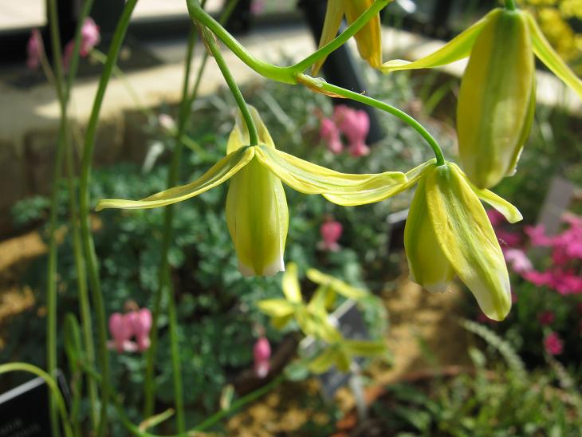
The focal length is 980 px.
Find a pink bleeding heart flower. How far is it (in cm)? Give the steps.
Pixel: (85, 41)
Opposite edges: (64, 64), (96, 25)
Span in pixels = sqrt((96 - 64)^2 + (64 - 25)^2) = 50 px
Actual span: about 2.4 cm
Depth = focal length * actual span / span in pixels = 980 * 2.4 / 50 = 47.0 cm
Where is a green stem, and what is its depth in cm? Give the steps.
Pixel: (166, 265)
Opposite edges: (150, 415), (191, 29)
Span in pixels = sqrt((191 - 150)^2 + (415 - 29)^2) = 388 px
Actual span: about 9.3 cm
Depth = focal length * actual span / span in pixels = 980 * 9.3 / 388 = 23.5 cm
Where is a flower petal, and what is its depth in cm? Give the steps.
Pixel: (186, 189)
Opposite edges: (96, 210), (253, 155)
Span in pixels = sqrt((253 - 96)^2 + (210 - 155)^2) = 166 px
Actual span: about 2.8 cm
Depth = focal length * actual span / span in pixels = 980 * 2.8 / 166 = 16.5 cm
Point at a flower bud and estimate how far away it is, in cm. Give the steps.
Pixel: (497, 98)
Opposite edges: (484, 187), (509, 10)
Span in pixels = sqrt((509 - 484)^2 + (187 - 10)^2) = 179 px
Actual span: about 2.7 cm
Depth = focal length * actual span / span in pixels = 980 * 2.7 / 179 = 14.8 cm
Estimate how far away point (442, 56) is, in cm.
15.9
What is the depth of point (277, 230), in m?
0.177
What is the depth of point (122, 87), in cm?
57.7
